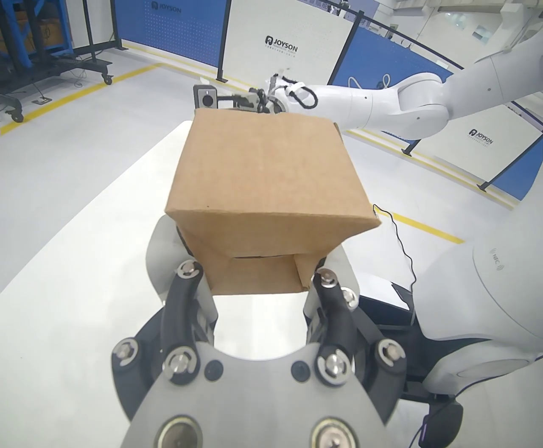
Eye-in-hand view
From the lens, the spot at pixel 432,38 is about 2388 millimeters away.
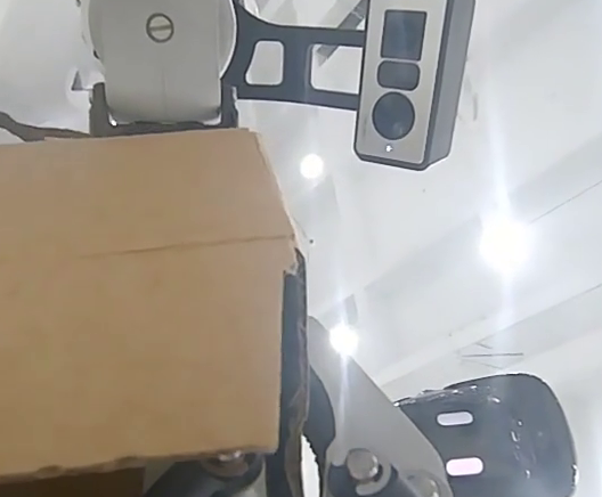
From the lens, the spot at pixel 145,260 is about 89 millimeters away.
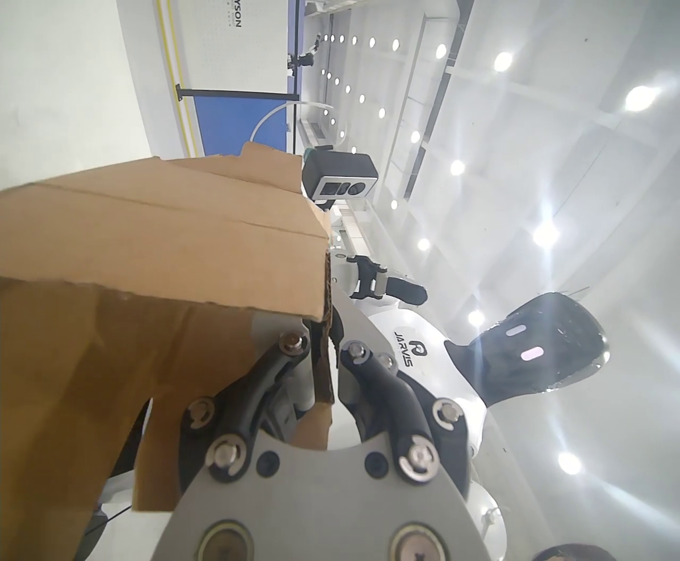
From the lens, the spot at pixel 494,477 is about 4179 millimeters away.
